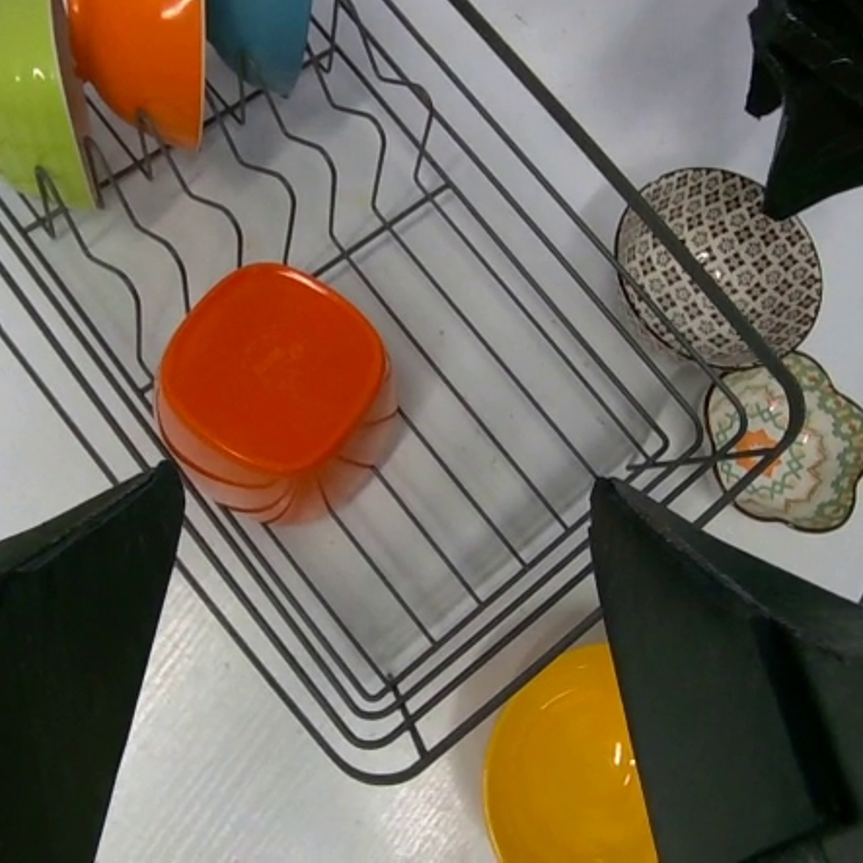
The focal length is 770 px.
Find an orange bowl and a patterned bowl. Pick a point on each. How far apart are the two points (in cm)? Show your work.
Orange bowl: pixel (275, 386), depth ≈ 31.3 cm
Patterned bowl: pixel (803, 491), depth ≈ 42.9 cm
Difference across the image ≈ 28.3 cm
Depth difference = 42.9 - 31.3 = 11.6 cm
Distance = √(difference across the image² + depth difference²) = √(28.3² + 11.6²) = 30.6 cm
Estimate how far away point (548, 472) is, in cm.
42.5
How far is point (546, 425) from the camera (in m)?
0.431
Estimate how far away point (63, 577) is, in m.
0.101
